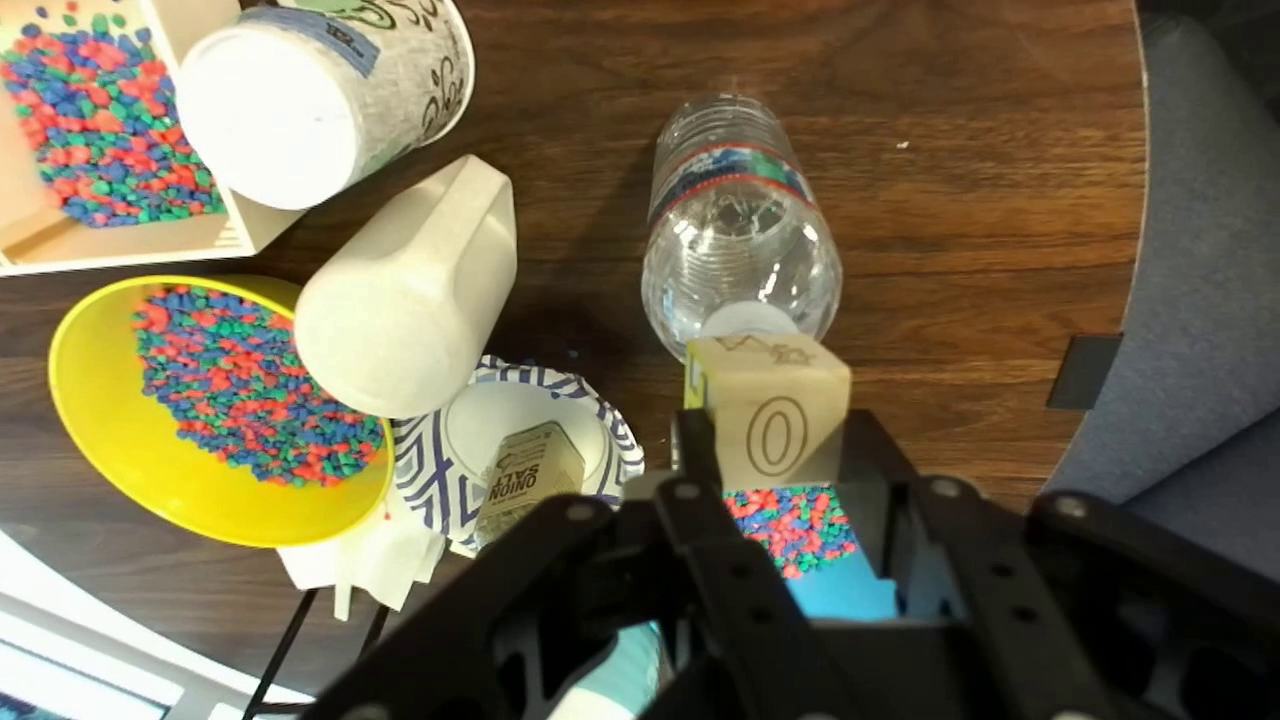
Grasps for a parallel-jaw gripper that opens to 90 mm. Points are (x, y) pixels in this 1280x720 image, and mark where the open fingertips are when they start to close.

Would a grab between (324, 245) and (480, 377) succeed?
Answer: Yes

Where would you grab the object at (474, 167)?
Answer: [[308, 273], [501, 336]]

